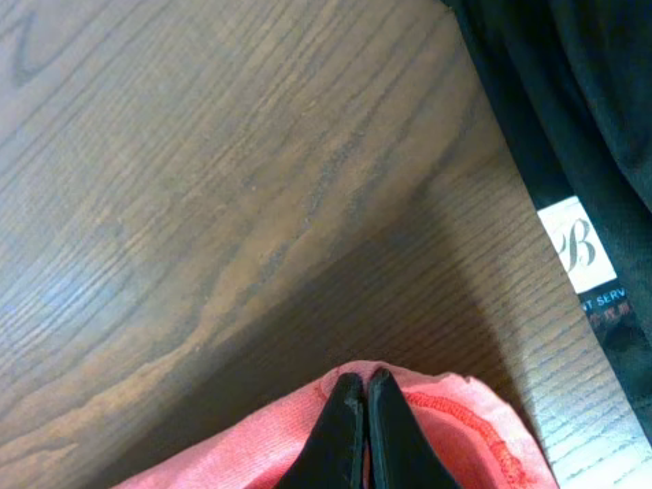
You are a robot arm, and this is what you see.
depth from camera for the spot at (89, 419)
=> ~12.0 inches
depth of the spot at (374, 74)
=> ~8.4 inches
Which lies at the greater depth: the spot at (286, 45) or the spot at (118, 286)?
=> the spot at (118, 286)
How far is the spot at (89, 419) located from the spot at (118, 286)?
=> ~3.6 inches
